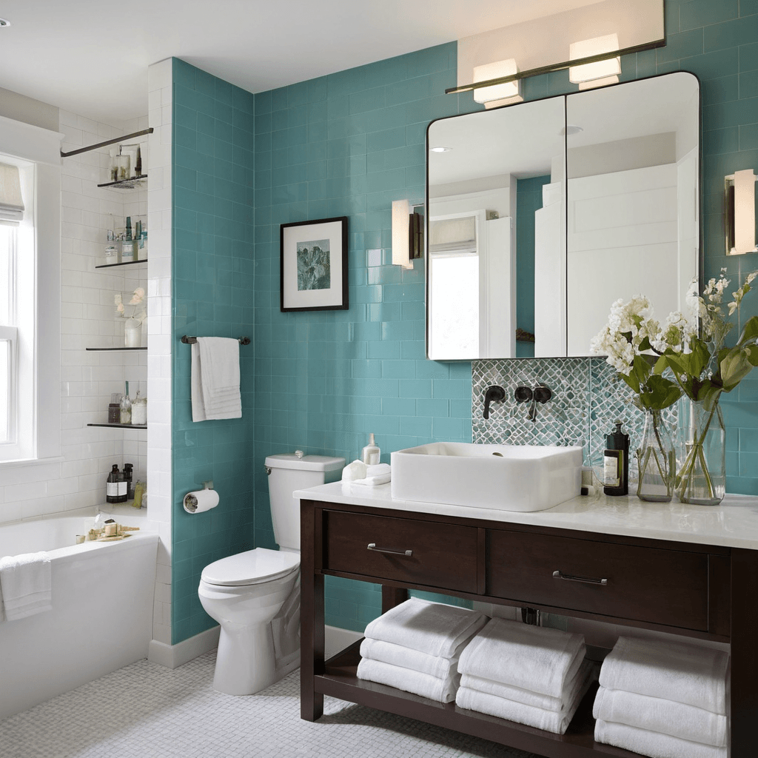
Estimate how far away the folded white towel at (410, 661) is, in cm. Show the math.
Endpoints: (359, 651), (457, 666)
Real size ≈ 34.0 cm
Size in pixels = sqrt((457 - 359)^2 + (666 - 651)^2) = 99 px
Focal length ≈ 670 px
Distance = focal length * real size / size in pixels = 670 * 34.0 / 99 = 230.1 cm
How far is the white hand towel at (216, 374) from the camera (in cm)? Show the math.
Endpoints: (214, 337), (217, 419)
Real size ≈ 38.5 cm
Size in pixels = sqrt((217 - 214)^2 + (419 - 337)^2) = 82 px
Distance = focal length * real size / size in pixels = 670 * 38.5 / 82 = 314.6 cm
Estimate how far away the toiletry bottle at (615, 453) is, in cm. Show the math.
Endpoints: (618, 420), (615, 496)
Real size ≈ 25.8 cm
Size in pixels = sqrt((618 - 615)^2 + (496 - 420)^2) = 76 px
Distance = focal length * real size / size in pixels = 670 * 25.8 / 76 = 227.4 cm
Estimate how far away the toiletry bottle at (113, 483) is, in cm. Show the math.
Endpoints: (114, 464), (113, 503)
Real size ≈ 21.3 cm
Size in pixels = sqrt((114 - 113)^2 + (503 - 464)^2) = 39 px
Distance = focal length * real size / size in pixels = 670 * 21.3 / 39 = 365.9 cm
